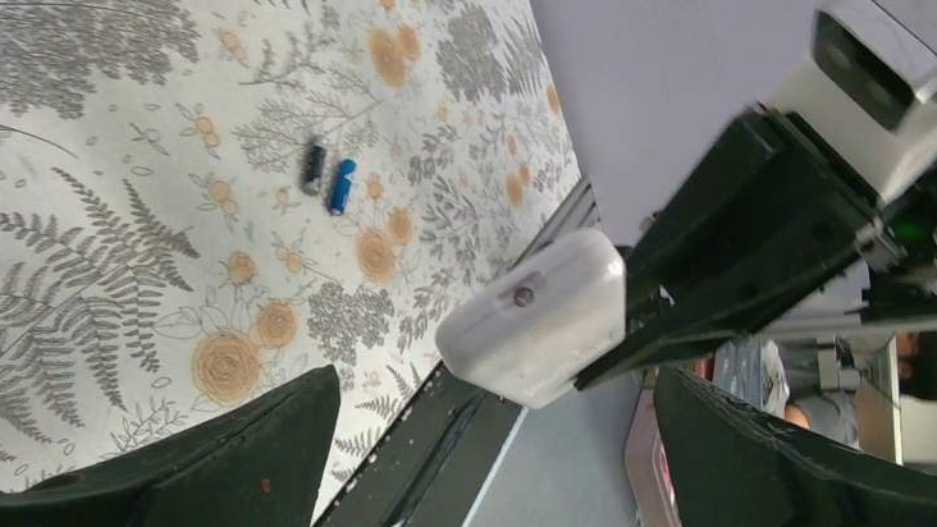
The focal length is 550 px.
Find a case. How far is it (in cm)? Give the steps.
Position in the image: (540, 322)
Edges: (467, 381), (624, 269)
Span in the image = sqrt((624 - 467)^2 + (381 - 269)^2) = 193 px
Actual span ≈ 5.1 cm
Depth = focal length * actual span / span in the image = 550 * 5.1 / 193 = 14.5 cm
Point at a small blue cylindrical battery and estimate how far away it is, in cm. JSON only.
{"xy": [337, 204], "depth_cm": 37.6}
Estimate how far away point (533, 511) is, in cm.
58.2
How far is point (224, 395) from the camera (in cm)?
29.6
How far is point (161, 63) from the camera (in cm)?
28.5
